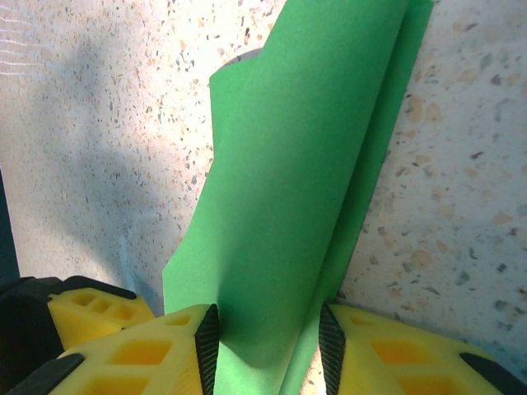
how far r the fingers from the paper at (296, 164) Answer: About 1.8 inches
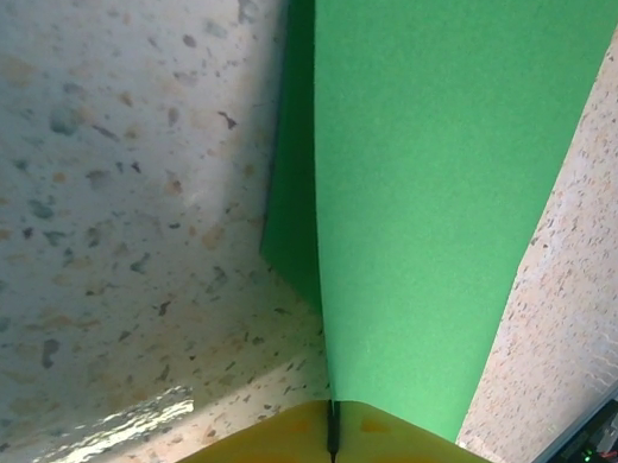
how far r the fingers from the sheet at (423, 186) Answer: About 2.1 inches
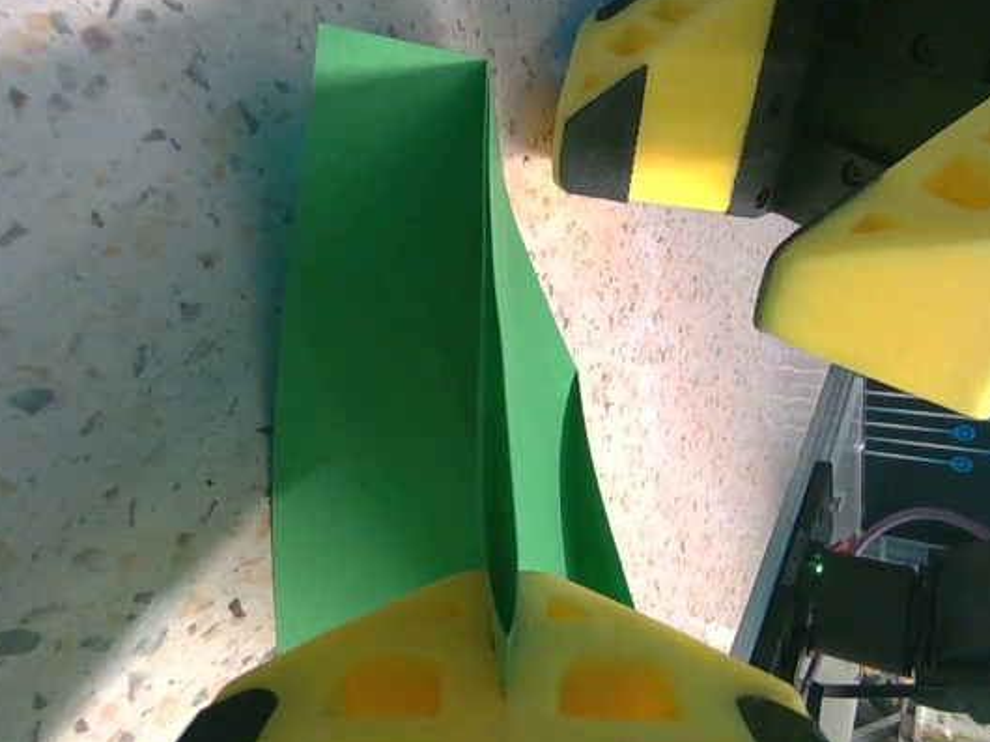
how far r the fingers from the paper at (387, 369) Answer: About 1.7 inches
